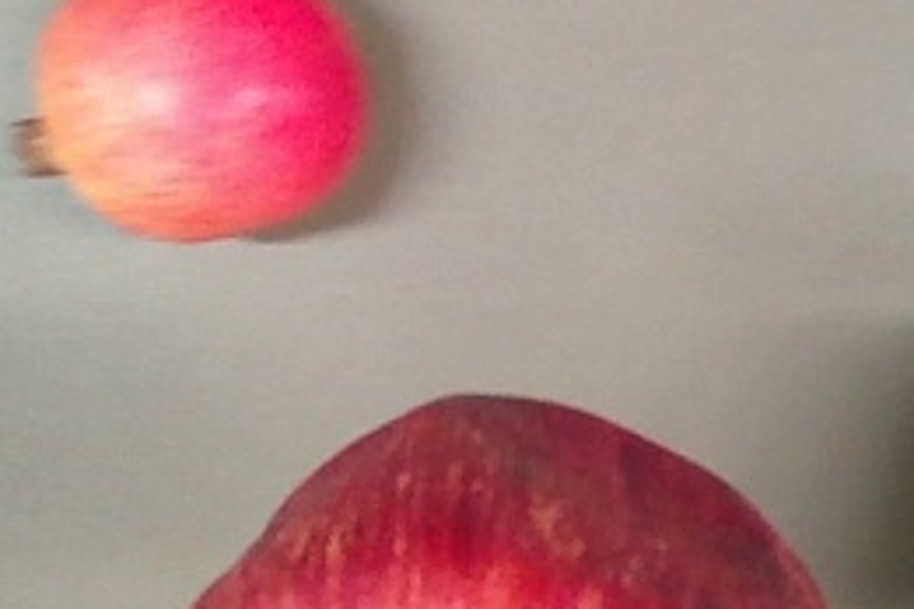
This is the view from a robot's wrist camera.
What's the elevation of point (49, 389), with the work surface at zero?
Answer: approximately 0.0 cm
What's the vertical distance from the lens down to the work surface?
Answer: approximately 38.1 cm
